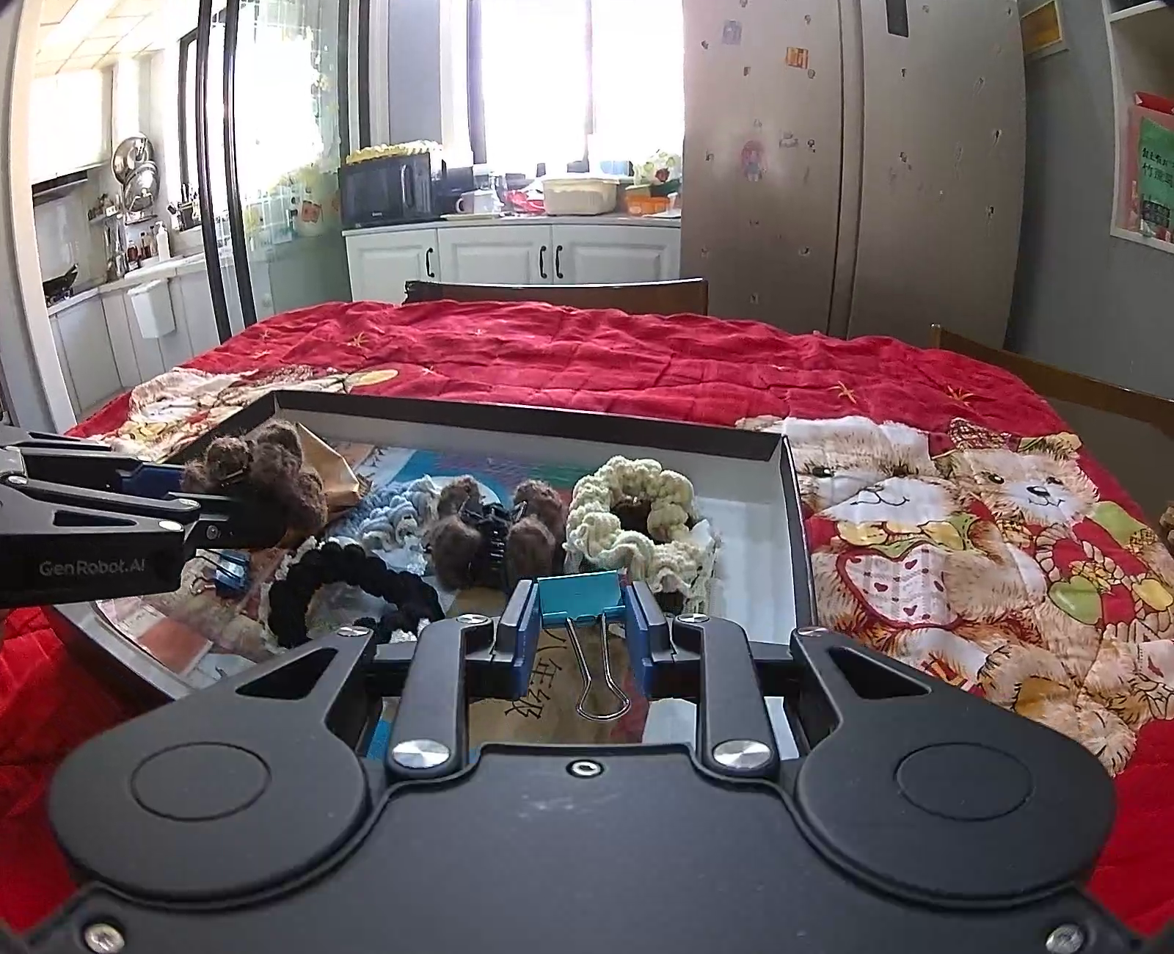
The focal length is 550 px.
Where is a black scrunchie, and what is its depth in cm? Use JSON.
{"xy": [348, 564], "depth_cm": 19.1}
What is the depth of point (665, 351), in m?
0.482
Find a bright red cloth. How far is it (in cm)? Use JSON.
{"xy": [695, 369], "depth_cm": 43.9}
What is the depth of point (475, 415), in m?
0.295
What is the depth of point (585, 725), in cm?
15.8
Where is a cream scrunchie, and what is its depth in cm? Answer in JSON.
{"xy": [679, 564], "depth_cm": 18.4}
